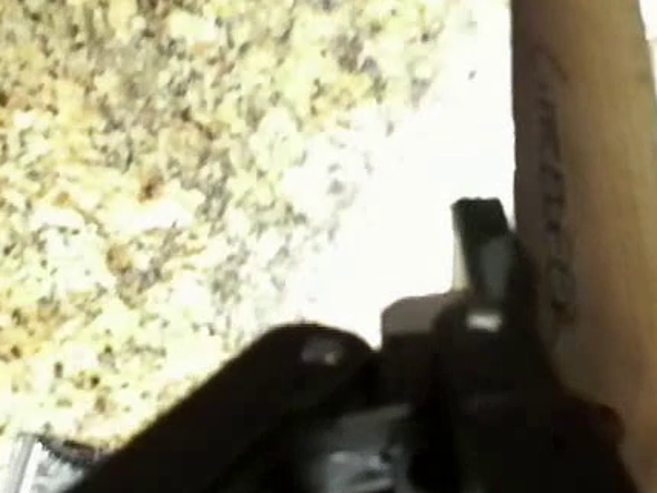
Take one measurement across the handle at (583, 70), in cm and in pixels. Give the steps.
Actual size: about 1.8 cm
Endpoints: (513, 81), (651, 61)
Size in the image = sqrt((651 - 513)^2 + (81 - 61)^2) = 139 px
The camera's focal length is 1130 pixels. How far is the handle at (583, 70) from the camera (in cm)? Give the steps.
Depth = focal length * actual size / size in the image = 1130 * 1.8 / 139 = 14.6 cm
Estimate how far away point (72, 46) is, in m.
0.457
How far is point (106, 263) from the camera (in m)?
0.533
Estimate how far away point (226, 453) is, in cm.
10.4
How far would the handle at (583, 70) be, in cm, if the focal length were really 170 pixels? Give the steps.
Depth = focal length * actual size / size in the image = 170 * 1.8 / 139 = 2.2 cm
